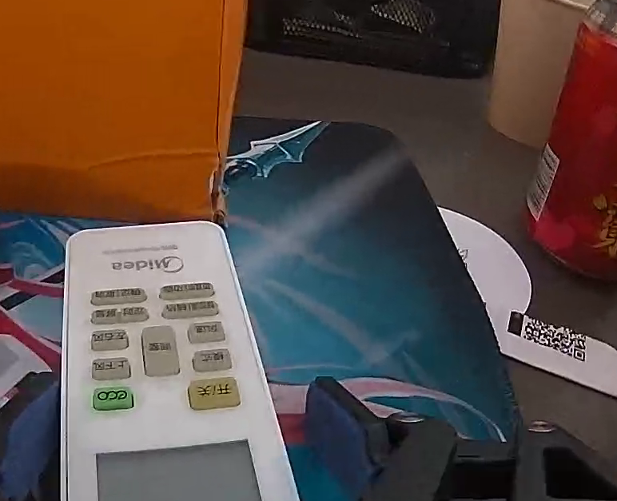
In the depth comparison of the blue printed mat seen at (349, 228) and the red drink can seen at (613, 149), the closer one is the red drink can.
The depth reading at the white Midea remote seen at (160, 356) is 13.8 centimetres.
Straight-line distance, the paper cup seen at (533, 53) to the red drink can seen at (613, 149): 12.7 centimetres.
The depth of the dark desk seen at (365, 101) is 35.6 centimetres.
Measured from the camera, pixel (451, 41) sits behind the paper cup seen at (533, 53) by 9.3 centimetres.
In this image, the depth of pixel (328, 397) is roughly 11.9 centimetres.
